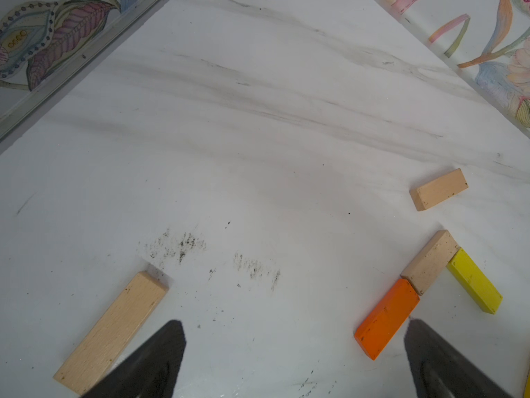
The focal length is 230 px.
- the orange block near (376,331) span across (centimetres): 3
